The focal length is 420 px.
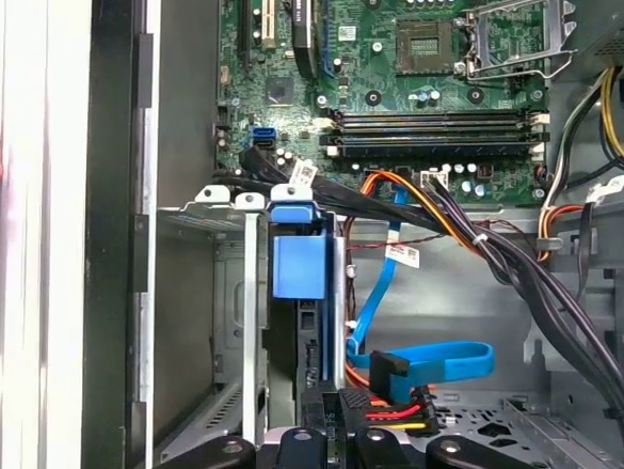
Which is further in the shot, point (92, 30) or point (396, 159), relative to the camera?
point (396, 159)

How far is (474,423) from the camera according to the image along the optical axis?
11.17 inches

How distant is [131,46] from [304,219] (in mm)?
100

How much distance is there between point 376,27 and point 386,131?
0.09m

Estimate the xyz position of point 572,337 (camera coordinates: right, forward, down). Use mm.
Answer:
(124, 201, 49)

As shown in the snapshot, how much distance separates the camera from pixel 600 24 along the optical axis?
263mm

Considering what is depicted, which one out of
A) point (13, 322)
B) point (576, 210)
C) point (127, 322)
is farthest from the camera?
point (13, 322)

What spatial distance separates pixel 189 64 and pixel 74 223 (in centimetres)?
18.5

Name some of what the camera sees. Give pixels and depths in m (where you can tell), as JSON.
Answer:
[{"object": "case wall", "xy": [116, 251], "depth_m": 0.167}, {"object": "blue cable", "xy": [435, 359]}, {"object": "drive cage", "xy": [205, 293], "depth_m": 0.313}]

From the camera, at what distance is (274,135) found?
0.32 m

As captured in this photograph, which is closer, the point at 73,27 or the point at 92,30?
the point at 92,30

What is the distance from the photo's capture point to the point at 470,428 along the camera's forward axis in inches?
10.76

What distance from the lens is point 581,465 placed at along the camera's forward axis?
0.675ft

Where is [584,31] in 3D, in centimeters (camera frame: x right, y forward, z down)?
(17.8, 27.9, -13.2)

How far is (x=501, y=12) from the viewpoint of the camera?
319 millimetres

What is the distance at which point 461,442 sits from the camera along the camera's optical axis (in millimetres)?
100

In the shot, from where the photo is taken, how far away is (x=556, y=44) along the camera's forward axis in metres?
0.29

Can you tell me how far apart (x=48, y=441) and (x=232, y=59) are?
1.153 ft
